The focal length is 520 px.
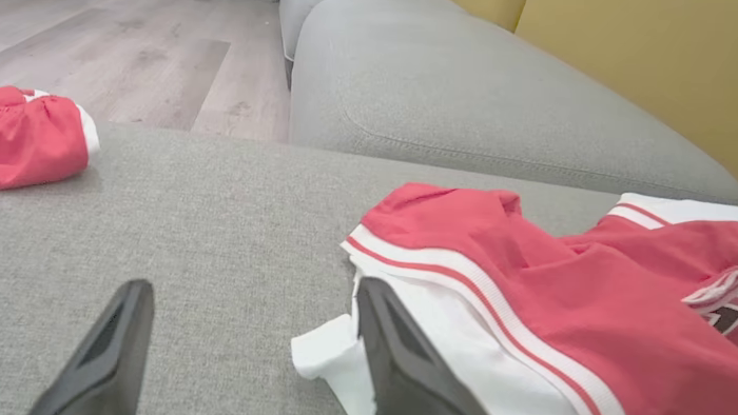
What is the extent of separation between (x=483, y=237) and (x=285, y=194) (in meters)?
0.14

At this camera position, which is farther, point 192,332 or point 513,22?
point 513,22

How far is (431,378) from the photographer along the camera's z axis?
8.0 centimetres

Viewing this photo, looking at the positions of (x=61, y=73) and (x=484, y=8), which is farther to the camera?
(x=484, y=8)

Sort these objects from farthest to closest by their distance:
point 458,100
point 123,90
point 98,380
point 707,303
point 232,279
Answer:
point 123,90, point 458,100, point 707,303, point 232,279, point 98,380

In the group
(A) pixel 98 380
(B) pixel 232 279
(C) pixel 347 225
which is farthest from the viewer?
(C) pixel 347 225

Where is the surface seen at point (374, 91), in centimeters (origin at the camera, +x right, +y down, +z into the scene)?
(0.5, -15.5, 72.4)

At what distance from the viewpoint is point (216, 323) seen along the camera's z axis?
21.2cm

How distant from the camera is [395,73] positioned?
0.79m

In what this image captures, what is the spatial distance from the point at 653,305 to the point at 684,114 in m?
0.86

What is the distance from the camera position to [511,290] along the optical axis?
0.783 ft

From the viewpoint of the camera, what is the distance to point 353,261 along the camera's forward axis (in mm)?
263

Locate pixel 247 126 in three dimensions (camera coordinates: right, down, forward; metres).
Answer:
(-0.342, -0.231, 1.448)

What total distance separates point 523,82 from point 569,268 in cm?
65.9

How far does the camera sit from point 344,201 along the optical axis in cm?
34.0

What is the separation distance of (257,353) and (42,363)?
8.5 cm

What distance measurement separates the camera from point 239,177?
13.39 inches

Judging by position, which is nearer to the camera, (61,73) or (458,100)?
(458,100)

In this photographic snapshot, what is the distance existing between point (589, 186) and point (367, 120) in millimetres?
274

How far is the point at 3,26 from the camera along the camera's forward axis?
1.80 metres

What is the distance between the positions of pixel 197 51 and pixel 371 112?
1.63 meters

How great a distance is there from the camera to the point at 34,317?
0.19 meters

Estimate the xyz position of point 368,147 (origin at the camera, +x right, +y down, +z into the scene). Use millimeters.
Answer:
(-3, -70, 630)
